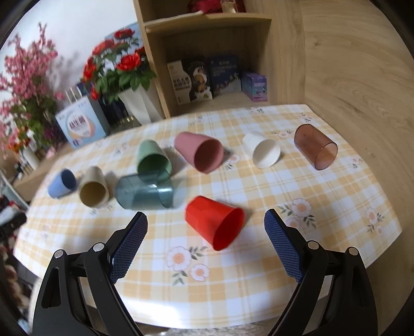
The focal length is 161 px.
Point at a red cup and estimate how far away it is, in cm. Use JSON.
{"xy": [215, 222], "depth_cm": 18.2}
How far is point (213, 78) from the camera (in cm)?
70.0
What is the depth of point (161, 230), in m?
0.249
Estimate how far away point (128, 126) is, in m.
0.690
